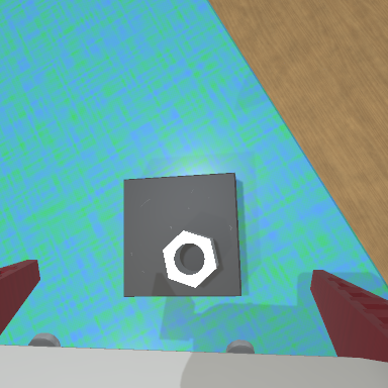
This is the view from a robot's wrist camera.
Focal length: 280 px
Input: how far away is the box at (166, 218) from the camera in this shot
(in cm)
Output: 20.6
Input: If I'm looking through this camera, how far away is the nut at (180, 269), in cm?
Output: 18.8
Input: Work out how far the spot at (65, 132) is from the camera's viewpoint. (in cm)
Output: 26.0
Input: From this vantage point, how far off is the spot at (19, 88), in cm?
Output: 27.4
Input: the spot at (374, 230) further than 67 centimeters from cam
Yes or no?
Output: Yes
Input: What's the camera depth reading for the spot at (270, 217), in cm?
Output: 21.9
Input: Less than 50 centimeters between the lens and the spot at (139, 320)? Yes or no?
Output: Yes
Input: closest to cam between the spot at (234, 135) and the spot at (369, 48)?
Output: spot at (234, 135)
